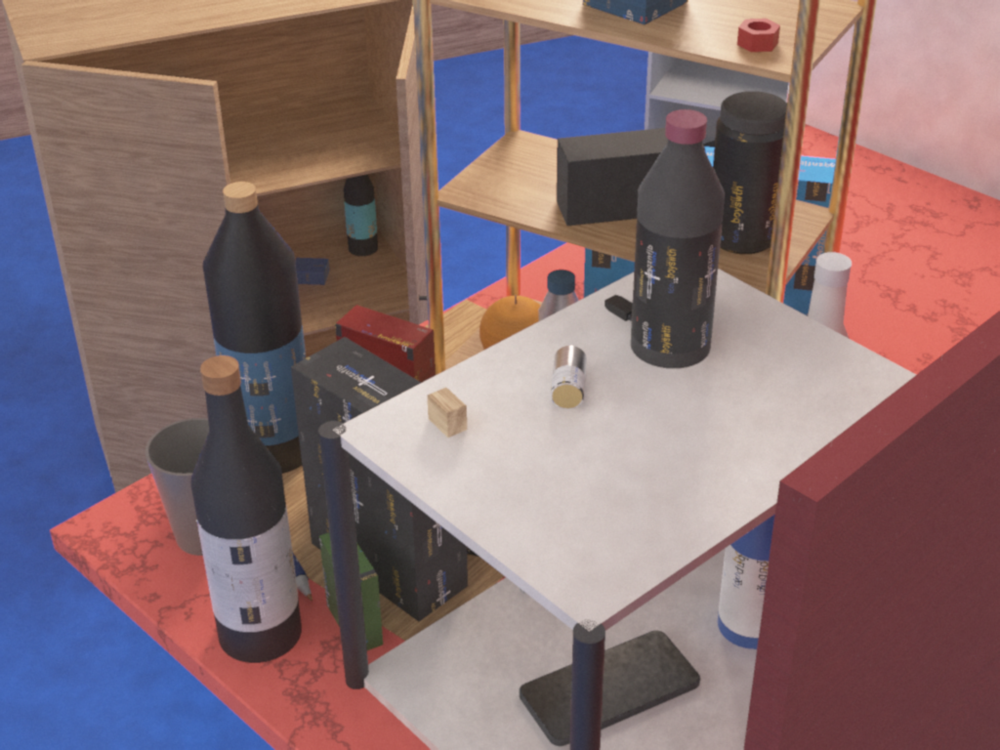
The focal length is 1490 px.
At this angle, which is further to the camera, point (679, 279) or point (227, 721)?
point (227, 721)

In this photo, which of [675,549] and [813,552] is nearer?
[813,552]

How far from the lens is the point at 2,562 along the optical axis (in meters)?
2.736

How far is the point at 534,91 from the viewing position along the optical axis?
4256mm

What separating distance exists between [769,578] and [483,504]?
406mm

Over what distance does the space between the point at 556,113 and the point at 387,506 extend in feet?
9.722

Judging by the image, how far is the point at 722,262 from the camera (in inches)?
56.36

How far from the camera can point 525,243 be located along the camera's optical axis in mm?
3601

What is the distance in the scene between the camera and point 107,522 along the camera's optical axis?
1.482 m

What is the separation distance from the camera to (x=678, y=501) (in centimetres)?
107.4

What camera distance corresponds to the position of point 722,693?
128.4cm

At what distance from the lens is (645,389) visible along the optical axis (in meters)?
1.181

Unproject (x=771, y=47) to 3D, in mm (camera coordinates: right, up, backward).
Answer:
(235, 283, -1291)

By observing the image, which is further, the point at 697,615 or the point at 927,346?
the point at 927,346

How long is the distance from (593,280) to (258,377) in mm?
473

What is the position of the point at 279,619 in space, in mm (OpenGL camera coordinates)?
(-194, -215, -1313)

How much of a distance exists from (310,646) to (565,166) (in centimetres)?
51.8
